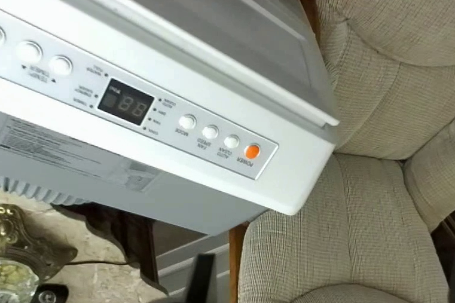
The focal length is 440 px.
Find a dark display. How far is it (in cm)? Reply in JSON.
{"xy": [126, 102], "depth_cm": 37.3}
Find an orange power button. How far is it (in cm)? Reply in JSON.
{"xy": [252, 152], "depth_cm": 44.9}
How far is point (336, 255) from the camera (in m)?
0.92
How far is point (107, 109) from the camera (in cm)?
37.0
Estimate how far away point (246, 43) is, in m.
0.43
